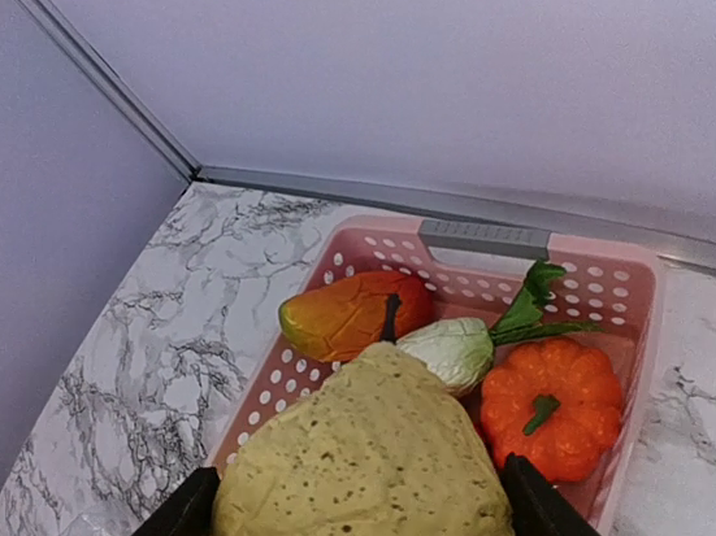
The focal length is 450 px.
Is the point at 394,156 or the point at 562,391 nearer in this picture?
the point at 562,391

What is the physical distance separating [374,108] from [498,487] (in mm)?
328

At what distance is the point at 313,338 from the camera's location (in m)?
0.250

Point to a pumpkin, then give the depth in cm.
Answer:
(551,402), 19.8 cm

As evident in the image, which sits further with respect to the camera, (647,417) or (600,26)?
(647,417)

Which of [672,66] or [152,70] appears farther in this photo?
[152,70]

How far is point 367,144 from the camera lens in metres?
0.408

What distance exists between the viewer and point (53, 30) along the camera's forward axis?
0.474 m

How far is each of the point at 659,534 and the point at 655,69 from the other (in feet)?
0.833

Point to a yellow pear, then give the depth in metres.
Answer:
[365, 474], 0.076 metres

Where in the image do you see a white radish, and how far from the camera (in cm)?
(456, 351), 24.1 cm

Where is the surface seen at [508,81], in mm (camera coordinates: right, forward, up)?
(98, 261, 120)

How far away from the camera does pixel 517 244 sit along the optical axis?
9.09 inches

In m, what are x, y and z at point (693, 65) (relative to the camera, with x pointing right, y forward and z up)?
(0.177, 0.173, 0.105)

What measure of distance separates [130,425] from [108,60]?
0.496 metres

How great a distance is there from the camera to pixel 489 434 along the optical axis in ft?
0.703

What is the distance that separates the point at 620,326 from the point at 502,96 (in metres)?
0.166

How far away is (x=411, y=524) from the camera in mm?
70

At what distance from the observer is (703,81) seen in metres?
0.175

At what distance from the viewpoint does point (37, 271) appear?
1.809ft
